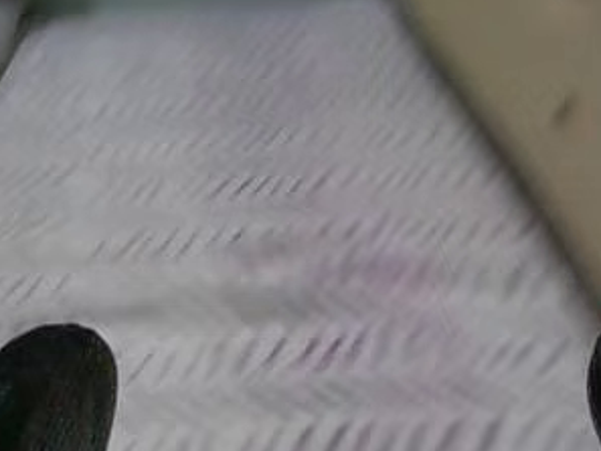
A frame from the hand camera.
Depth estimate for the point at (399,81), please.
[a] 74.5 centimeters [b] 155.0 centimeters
[a]
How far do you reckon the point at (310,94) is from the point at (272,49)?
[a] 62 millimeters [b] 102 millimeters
[b]
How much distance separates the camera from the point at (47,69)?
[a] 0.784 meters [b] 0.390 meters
[a]
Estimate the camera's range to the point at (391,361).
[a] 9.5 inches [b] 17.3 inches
[b]
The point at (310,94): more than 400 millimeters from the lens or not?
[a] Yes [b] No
[a]
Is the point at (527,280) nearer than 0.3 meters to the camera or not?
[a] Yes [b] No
[b]
